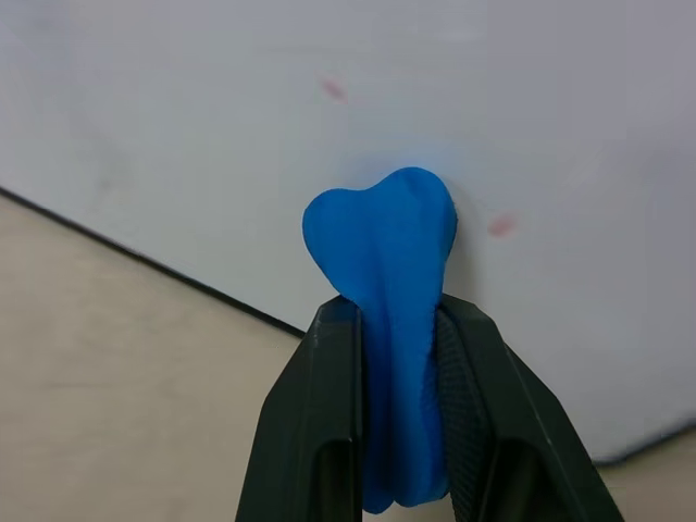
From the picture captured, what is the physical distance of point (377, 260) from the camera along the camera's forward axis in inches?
3.63

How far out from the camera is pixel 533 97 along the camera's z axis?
0.277 ft

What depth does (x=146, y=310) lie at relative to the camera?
170 mm

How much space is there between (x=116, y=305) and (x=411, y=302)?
0.134 meters

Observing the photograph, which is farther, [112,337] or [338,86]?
[112,337]

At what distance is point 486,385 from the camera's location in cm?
6.6

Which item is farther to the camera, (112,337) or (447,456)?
(112,337)

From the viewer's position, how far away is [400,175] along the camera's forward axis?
3.87 inches

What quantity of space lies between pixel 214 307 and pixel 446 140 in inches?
4.66

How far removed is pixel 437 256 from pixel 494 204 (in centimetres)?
2.3

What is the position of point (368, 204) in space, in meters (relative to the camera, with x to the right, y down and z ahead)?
(0.006, -0.012, 0.097)

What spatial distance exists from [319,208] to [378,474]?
0.185 ft

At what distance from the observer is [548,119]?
86mm

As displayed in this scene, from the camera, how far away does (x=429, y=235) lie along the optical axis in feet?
0.299

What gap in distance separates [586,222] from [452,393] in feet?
0.173

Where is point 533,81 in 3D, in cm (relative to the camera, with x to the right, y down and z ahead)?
(3.7, -3.5, 8.3)

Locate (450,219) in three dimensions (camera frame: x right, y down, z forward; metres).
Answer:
(0.024, -0.009, 0.096)

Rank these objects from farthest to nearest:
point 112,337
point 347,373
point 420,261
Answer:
point 112,337, point 420,261, point 347,373

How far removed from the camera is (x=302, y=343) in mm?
76

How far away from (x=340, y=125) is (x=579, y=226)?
60 mm

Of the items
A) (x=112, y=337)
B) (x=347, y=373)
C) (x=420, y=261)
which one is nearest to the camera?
(x=347, y=373)

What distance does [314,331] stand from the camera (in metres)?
0.078
